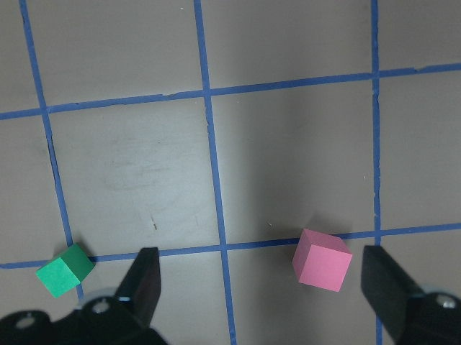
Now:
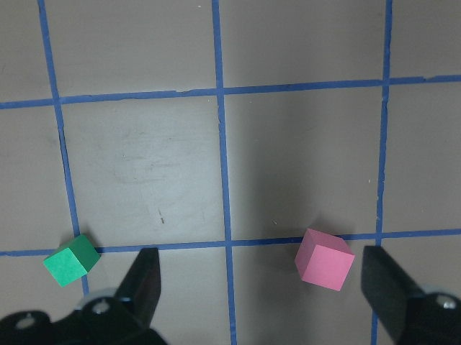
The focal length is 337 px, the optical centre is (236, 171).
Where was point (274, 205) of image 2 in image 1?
[267, 206]
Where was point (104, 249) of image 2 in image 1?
[98, 258]
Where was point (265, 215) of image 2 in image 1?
[259, 216]
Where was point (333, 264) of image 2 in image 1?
[330, 264]
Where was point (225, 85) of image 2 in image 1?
[211, 86]
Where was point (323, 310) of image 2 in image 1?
[325, 313]
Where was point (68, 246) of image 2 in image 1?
[60, 256]
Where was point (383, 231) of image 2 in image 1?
[382, 228]
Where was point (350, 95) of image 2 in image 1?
[339, 91]
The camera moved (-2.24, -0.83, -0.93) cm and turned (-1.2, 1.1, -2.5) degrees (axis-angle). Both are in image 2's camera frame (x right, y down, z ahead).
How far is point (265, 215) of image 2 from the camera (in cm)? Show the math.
Same point in image 1: (259, 216)
Lens distortion: small
Corrected for the turn = (259, 216) rotated by (1.2, -1.1, 2.5) degrees = (251, 210)
Parallax in x = 251 - 265 = -14 px
Pixels from centre = 251 - 236 = 15 px
Depth = (focal length * move right - pixels from centre * move ahead) / parallax = (337 * (-2.24) - 15 * (-0.93)) / (-14) = (-754.88 - (-13.95)) / (-14) = -740.93 / (-14) = 52.9 cm
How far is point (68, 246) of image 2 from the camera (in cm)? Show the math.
Same point in image 1: (60, 256)
Lens distortion: small
Corrected for the turn = (60, 256) rotated by (1.2, -1.1, 2.5) degrees = (49, 241)
Parallax in x = 49 - 68 = -19 px
Pixels from centre = 49 - 236 = -187 px
Depth = (focal length * move right - pixels from centre * move ahead) / parallax = (337 * (-2.24) - (-187) * (-0.93)) / (-19) = (-754.88 - 173.91) / (-19) = -928.79 / (-19) = 48.9 cm
